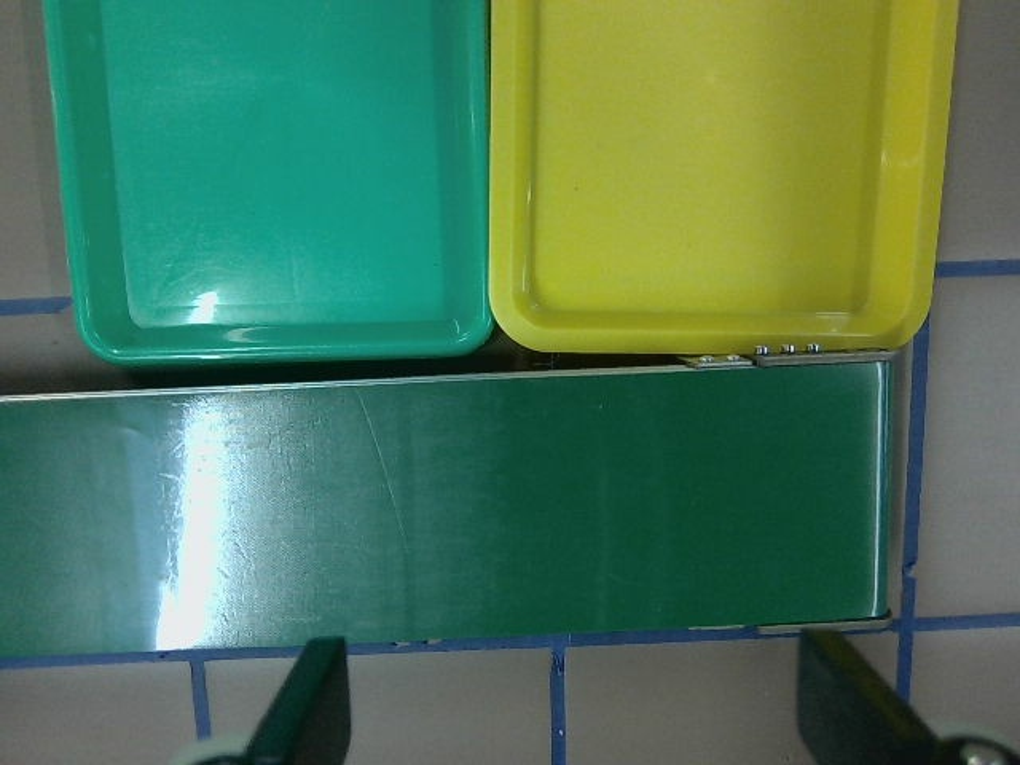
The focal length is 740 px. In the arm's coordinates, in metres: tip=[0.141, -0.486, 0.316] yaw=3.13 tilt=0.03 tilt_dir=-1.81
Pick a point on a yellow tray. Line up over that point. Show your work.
Yellow tray: pixel (717, 171)
Where the gripper would land: (533, 450)
Offset right in the picture ~ 0.118 m
Offset up in the picture ~ 0.160 m
Picture right, in the arm's axes = (cos(yaw), sin(yaw)) = (cos(3.13), sin(3.13)) = (-1.000, 0.012)
Picture up, in the arm's axes = (-sin(yaw), cos(yaw)) = (-0.012, -1.000)
Move = offset right * picture right + offset up * picture up = 0.118 * (-1.000, 0.012) + 0.160 * (-0.012, -1.000) = (-0.120, -0.159) m
Target = tip + move = (0.141, -0.486) + (-0.120, -0.159) = (0.021, -0.645) m
Length of the move = sqrt((-0.120)**2 + (-0.159)**2) = 0.199 m
Already lined up (within 0.02 m)? 0.199 >= 0.02, so no
